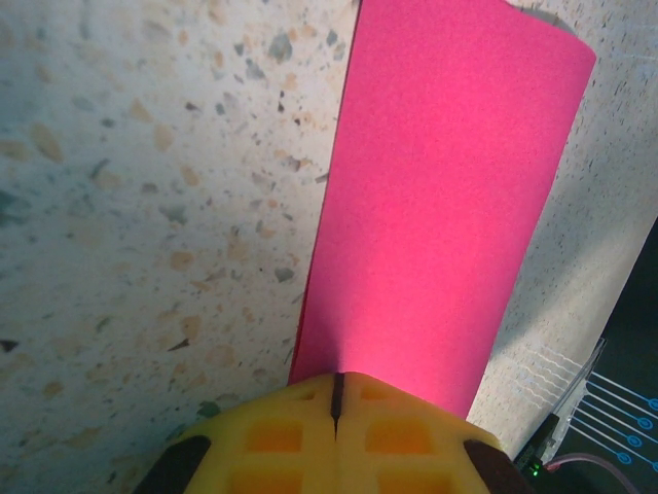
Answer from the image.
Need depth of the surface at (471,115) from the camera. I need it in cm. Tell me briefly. From the viewpoint of this photo, the surface at (471,115) is 9.0 centimeters away.
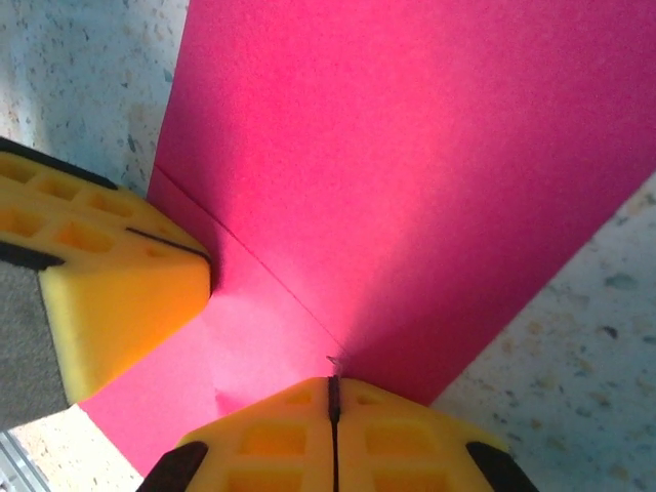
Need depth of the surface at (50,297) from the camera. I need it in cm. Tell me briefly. From the viewpoint of this photo, the surface at (50,297) is 7.4 centimeters away.
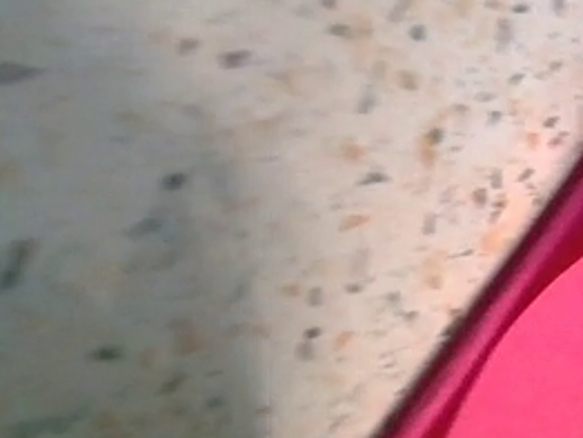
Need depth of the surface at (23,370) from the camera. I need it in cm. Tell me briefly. From the viewpoint of this photo, the surface at (23,370) is 6.8 centimeters away.
